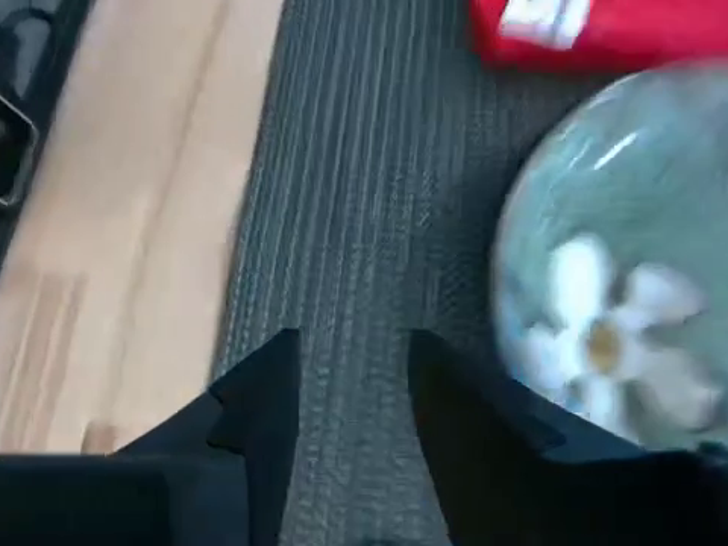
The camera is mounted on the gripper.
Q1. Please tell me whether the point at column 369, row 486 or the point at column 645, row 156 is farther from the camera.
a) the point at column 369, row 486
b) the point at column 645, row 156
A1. b

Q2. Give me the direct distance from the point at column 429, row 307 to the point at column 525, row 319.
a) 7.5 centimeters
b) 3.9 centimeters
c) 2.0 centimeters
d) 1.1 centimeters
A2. b

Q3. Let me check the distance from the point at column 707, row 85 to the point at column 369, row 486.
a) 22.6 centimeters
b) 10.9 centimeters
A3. a

